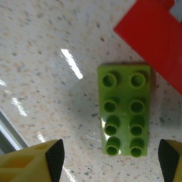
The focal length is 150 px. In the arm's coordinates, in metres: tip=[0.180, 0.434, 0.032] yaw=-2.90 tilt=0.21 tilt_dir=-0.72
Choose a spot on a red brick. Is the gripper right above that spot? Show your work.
Red brick: pixel (177, 58)
Going straight down, the gripper lands at: (112, 139)
Offset right in the image ~ 0.030 m
Offset up in the image ~ 0.054 m
Image right, in the arm's axes = (cos(yaw), sin(yaw)) = (cos(-2.90), sin(-2.90)) = (-0.971, -0.239)
Image up, in the arm's axes = (-sin(yaw), cos(yaw)) = (0.239, -0.971)
Move = offset right * image right + offset up * image up = 0.030 * (-0.971, -0.239) + 0.054 * (0.239, -0.971) = (-0.016, -0.060) m
Goal = tip + move = (0.180, 0.434) + (-0.016, -0.060) = (0.164, 0.374) m
Length of the move = sqrt((-0.016)**2 + (-0.060)**2) = 0.062 m
Lined up (within 0.02 m)? 0.062 >= 0.02, so no
